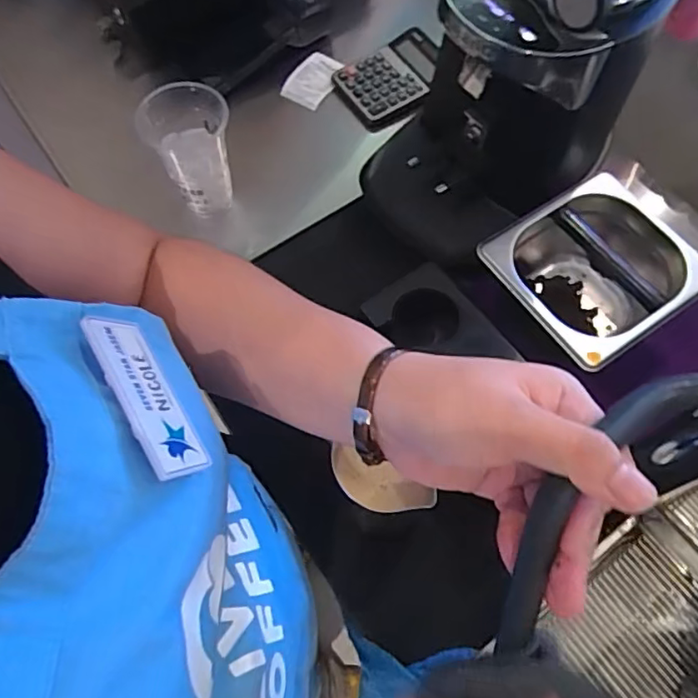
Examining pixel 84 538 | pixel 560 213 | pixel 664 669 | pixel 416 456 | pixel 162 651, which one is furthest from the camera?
pixel 560 213

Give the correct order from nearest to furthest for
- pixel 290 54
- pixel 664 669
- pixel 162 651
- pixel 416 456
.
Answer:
pixel 162 651 < pixel 416 456 < pixel 664 669 < pixel 290 54

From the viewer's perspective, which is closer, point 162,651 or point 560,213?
point 162,651

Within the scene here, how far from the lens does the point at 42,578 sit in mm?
187

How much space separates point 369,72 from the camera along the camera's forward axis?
79.0 cm

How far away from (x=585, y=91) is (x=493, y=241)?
149 millimetres

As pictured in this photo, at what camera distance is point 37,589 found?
0.611 ft

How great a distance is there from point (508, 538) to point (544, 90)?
39.6 centimetres

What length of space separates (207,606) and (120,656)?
0.050 meters

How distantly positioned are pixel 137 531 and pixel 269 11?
848mm

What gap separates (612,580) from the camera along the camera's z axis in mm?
447

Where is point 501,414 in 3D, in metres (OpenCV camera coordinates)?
(0.059, 0.025, 0.230)

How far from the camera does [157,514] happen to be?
0.222 m

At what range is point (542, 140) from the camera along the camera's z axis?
57.8 cm

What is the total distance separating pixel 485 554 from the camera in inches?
20.85

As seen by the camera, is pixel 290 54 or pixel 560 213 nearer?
pixel 560 213

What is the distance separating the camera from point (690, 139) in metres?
0.727

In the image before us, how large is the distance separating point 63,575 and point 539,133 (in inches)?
21.60

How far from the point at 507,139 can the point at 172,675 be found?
54.9 cm

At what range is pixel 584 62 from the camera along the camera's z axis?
0.465m

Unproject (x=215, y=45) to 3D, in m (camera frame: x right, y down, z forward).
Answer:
(-0.203, -0.461, 0.897)

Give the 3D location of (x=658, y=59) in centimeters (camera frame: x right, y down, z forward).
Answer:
(35.6, -33.3, 67.9)
